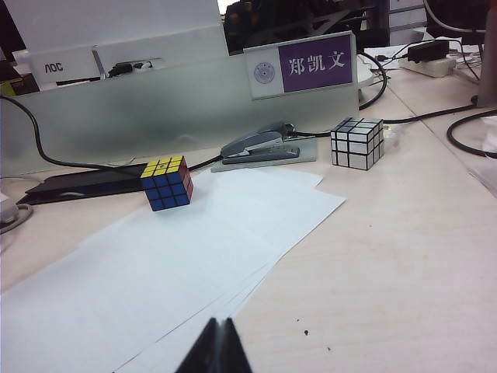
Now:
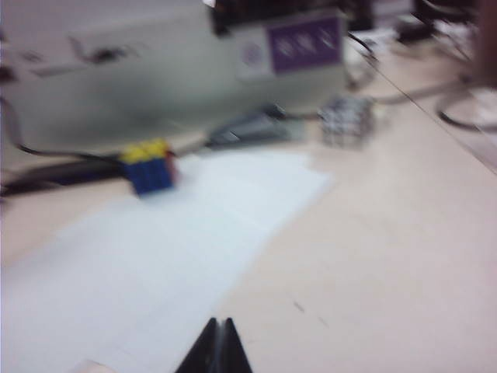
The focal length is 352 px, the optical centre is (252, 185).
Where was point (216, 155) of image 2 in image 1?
[229, 171]
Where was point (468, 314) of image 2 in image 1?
[467, 345]
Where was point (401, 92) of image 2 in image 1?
[412, 113]
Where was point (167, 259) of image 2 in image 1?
[179, 274]
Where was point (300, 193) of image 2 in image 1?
[309, 213]
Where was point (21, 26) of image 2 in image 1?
[44, 37]
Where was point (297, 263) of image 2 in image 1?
[304, 285]
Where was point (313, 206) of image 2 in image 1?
[321, 227]
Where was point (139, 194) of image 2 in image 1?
[153, 207]
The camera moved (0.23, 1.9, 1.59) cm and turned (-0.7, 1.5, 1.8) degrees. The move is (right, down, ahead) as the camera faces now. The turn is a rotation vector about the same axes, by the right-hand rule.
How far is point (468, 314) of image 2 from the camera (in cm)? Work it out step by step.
Same point in image 1: (467, 345)
Lens distortion: small
With the camera's turn undone = (467, 345) rotated by (0.7, -1.5, -1.8) degrees = (458, 331)
Parallax in y = 331 - 314 = 17 px
Pixels from centre = 331 - 185 = 146 px
Depth = (focal length * move down - pixels from centre * move ahead) / parallax = (352 * 1.9 - 146 * 1.59) / 17 = (668.8 - 232.14) / 17 = 436.66 / 17 = 25.7 cm
